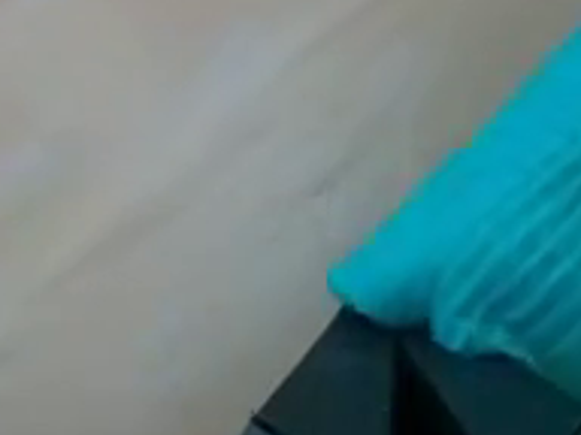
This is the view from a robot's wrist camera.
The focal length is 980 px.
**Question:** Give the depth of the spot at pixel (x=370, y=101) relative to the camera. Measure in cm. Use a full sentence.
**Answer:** In camera coordinates, the spot at pixel (x=370, y=101) has a depth of 16.9 cm.

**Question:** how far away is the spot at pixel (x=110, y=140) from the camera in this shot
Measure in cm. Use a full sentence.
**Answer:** The spot at pixel (x=110, y=140) appears at a camera distance of 15.2 cm.

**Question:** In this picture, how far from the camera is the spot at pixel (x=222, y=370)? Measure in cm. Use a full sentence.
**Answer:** The camera is separated from the spot at pixel (x=222, y=370) by 14.8 cm.

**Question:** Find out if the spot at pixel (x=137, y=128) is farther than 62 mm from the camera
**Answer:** yes

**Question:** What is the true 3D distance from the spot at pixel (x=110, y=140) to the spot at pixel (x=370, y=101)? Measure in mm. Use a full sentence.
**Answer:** The spot at pixel (x=370, y=101) lies at a distance from the spot at pixel (x=110, y=140) of about 46 mm.

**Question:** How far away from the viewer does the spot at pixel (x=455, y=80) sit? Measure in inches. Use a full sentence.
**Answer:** From where the picture was taken, the spot at pixel (x=455, y=80) is about 7.0 in away.

